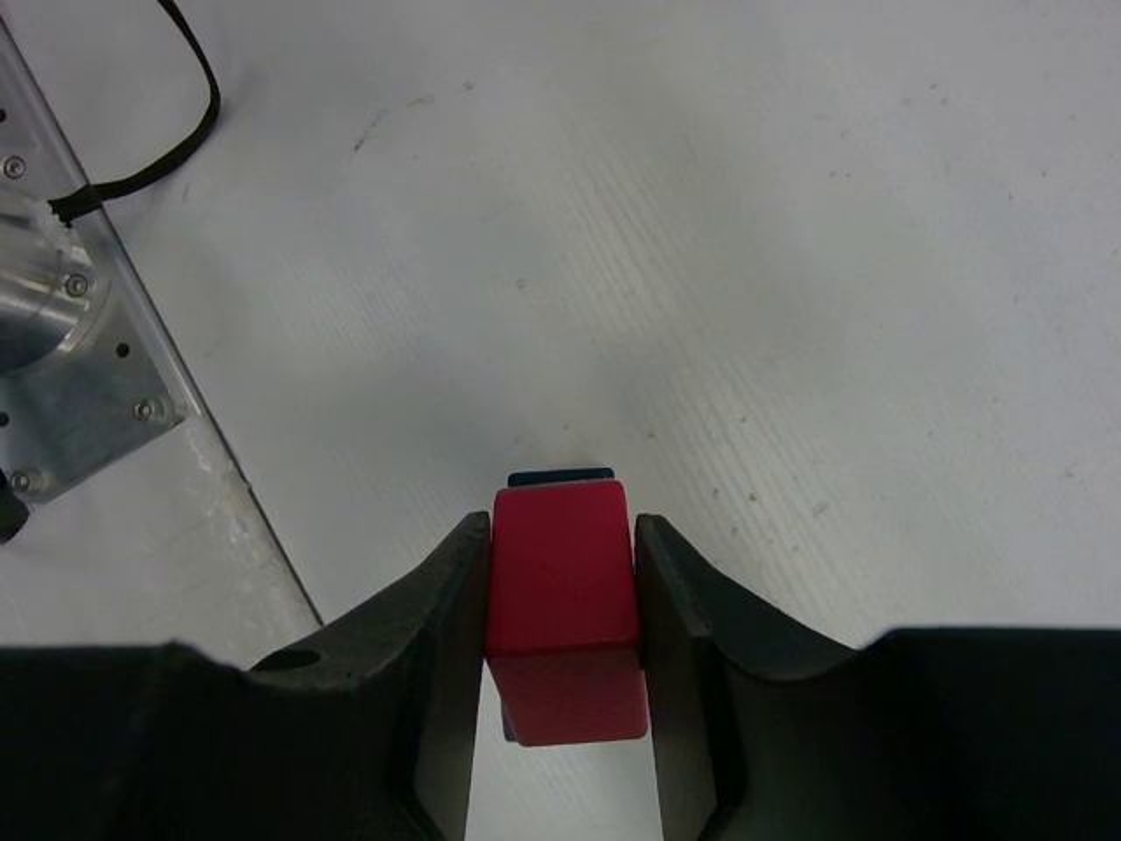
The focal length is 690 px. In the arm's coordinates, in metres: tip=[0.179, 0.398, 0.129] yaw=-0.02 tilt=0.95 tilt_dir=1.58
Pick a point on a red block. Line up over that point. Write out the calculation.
Red block: pixel (563, 622)
Where the gripper would land: (567, 514)
Gap right in the image ~ -0.001 m
Gap up in the image ~ -0.020 m
Image right, in the arm's axes = (cos(yaw), sin(yaw)) = (cos(-0.02), sin(-0.02)) = (1.000, -0.020)
Image up, in the arm's axes = (-sin(yaw), cos(yaw)) = (0.020, 1.000)
Move = gap right * image right + gap up * image up = -0.001 * (1.000, -0.020) + (-0.020) * (0.020, 1.000) = (-0.001, -0.020) m
New position = tip + move = (0.179, 0.398) + (-0.001, -0.020) = (0.178, 0.378) m
Distance to move = sqrt((-0.001)**2 + (-0.020)**2) = 0.02002 m
Lined up already (within 0.02 m)? 0.02002 >= 0.02, so no
